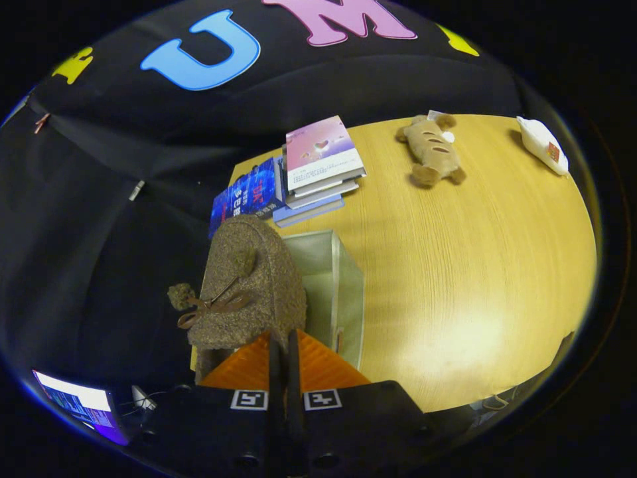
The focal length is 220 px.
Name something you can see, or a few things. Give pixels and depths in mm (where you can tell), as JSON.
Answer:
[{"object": "fuzzy brown shoe", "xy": [247, 285], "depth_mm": 146}, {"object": "open pale green storage box", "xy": [344, 285], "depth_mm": 243}, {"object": "screen", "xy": [78, 401]}, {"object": "wooden table", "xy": [466, 265], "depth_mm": 311}, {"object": "white packet", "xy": [542, 143]}, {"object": "plush bread toy", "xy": [432, 149], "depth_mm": 369}]

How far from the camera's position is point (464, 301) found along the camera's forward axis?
0.285 metres

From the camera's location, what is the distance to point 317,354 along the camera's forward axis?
104 millimetres

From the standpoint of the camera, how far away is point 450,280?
1.030 feet

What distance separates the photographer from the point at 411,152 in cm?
46.3

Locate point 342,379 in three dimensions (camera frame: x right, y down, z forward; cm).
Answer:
(1.3, 7.2, 7.9)

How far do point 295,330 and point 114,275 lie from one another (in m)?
0.873

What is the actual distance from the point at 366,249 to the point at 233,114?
0.633 m

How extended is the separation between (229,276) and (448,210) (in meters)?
0.401

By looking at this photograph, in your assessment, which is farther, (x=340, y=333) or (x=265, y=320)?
(x=340, y=333)

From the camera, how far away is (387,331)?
0.326 meters

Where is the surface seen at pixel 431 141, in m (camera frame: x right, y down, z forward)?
(0.252, -0.240, 0.379)

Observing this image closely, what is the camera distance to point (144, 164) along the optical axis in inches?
27.15

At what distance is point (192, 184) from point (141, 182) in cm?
26.1

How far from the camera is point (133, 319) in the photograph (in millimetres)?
561

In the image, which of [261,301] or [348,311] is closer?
[261,301]

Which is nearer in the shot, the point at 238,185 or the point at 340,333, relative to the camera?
the point at 340,333

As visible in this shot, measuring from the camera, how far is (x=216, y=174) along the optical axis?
868mm
